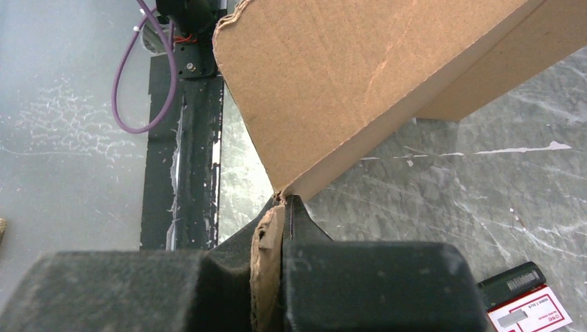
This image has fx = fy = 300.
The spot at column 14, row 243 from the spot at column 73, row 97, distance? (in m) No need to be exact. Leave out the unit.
0.25

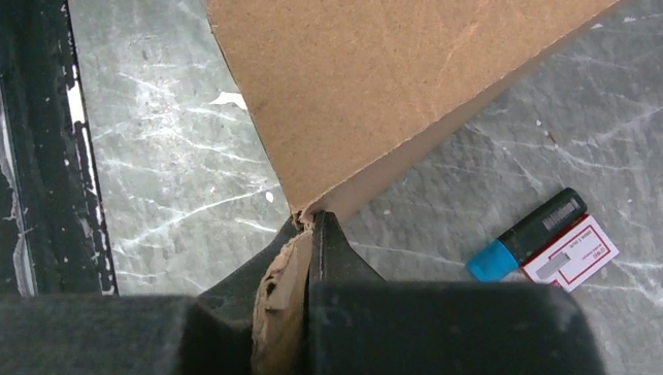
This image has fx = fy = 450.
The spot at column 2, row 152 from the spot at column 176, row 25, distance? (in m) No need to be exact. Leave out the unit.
0.17

